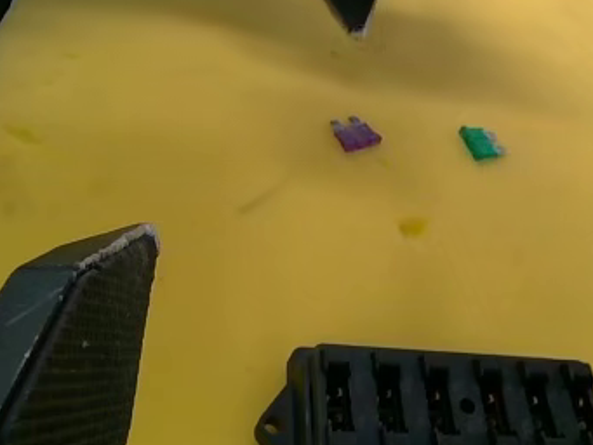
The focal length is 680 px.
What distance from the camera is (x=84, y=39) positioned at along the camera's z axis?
29.8 centimetres

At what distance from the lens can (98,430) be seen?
79 millimetres

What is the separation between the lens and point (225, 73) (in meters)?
0.304

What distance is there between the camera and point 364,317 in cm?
24.1

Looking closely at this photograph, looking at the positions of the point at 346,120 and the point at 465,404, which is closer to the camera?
the point at 465,404

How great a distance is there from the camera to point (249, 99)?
0.974 feet

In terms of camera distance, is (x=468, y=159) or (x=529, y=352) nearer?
(x=529, y=352)

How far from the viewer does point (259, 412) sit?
0.212m

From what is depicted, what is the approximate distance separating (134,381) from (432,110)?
25.2 centimetres

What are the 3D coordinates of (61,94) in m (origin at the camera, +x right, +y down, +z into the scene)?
(-0.094, -0.052, 0.276)

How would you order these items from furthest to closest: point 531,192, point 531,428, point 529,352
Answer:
point 531,192, point 529,352, point 531,428

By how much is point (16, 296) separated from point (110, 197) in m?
0.181

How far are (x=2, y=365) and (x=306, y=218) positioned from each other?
20.2cm

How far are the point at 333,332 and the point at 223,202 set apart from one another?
65 mm

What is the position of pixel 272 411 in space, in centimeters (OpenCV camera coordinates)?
(-0.7, 5.6, 20.5)

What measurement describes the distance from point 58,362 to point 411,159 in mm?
243

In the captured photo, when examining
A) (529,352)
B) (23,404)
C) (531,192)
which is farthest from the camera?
(531,192)

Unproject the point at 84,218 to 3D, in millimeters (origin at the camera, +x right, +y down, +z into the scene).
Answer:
(-74, -2, 242)

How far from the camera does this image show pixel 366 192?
0.913 feet

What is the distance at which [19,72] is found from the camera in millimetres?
279

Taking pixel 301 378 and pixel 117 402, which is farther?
pixel 301 378

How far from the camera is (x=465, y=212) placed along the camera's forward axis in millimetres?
284

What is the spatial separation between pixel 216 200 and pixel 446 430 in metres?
0.118
